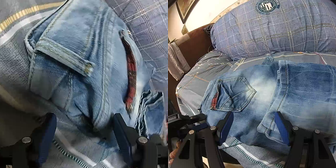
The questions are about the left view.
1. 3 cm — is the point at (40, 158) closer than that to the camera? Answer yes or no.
no
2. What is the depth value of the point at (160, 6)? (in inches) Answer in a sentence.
Measured from the camera, the point at (160, 6) is 14.4 in away.
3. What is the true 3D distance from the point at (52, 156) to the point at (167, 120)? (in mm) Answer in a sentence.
From the point at (52, 156) to the point at (167, 120) it is 1017 mm.
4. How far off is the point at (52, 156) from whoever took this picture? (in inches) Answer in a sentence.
Relative to the camera, the point at (52, 156) sits at a depth of 4.2 in.
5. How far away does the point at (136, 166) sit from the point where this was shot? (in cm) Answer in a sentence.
The distance from the camera to the point at (136, 166) is 6.3 cm.
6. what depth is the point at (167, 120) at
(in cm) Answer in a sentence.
The estimated depth of the point at (167, 120) from the camera is 81.4 cm.
